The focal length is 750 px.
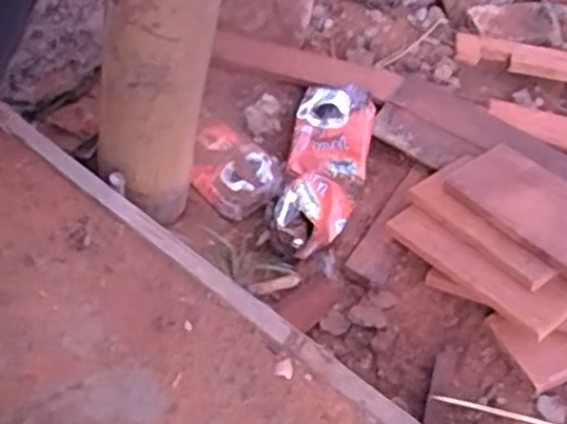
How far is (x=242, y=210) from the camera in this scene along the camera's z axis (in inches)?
24.68

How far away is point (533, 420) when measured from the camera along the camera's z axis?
49.7 cm

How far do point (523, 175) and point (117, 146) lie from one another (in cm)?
29.6

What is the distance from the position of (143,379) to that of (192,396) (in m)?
0.032

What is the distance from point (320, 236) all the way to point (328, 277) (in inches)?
1.34

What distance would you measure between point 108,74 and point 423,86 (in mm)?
316

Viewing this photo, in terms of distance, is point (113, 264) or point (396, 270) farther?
point (396, 270)

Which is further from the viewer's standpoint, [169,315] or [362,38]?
[362,38]

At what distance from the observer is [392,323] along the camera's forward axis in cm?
56.1

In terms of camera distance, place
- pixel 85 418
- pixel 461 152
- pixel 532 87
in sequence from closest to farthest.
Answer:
pixel 85 418 < pixel 461 152 < pixel 532 87

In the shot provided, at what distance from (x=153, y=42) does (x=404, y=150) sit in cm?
28.4

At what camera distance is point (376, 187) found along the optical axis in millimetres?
649

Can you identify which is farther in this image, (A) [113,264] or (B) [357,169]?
(B) [357,169]

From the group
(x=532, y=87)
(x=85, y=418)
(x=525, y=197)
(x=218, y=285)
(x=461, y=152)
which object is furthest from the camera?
(x=532, y=87)

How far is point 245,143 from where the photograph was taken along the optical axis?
655mm

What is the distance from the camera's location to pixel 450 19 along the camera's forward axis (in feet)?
2.498

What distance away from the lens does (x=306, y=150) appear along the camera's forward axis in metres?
0.645

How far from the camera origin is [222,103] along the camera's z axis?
2.233 ft

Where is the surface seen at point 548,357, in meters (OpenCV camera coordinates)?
(0.182, 0.100, 0.509)

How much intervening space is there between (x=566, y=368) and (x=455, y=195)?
14.8 centimetres

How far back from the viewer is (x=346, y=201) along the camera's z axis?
0.610m

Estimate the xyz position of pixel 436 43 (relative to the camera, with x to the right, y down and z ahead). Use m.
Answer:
(0.150, -0.165, 0.728)

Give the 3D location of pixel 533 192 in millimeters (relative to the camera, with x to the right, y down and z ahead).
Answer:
(183, -15, 540)
